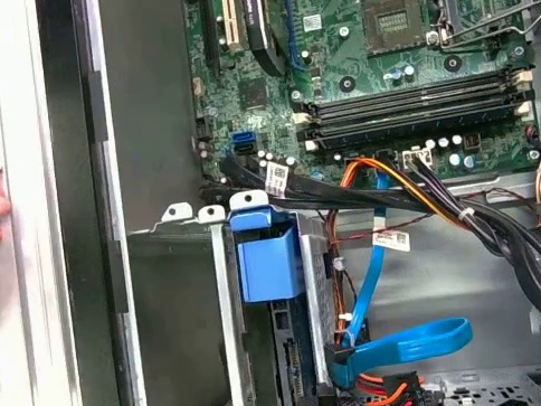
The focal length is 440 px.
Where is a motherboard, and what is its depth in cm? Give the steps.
Location: (321, 69)
Endpoints: (192, 77), (531, 74)
Apparent span = √((531 − 192)² + (77 − 74)²) = 339 px
Real span ≈ 24.3 cm
Depth = focal length × real span / apparent span = 440 × 24.3 / 339 = 31.5 cm
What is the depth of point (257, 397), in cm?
19.8
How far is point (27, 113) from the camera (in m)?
0.40
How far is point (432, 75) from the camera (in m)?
0.32
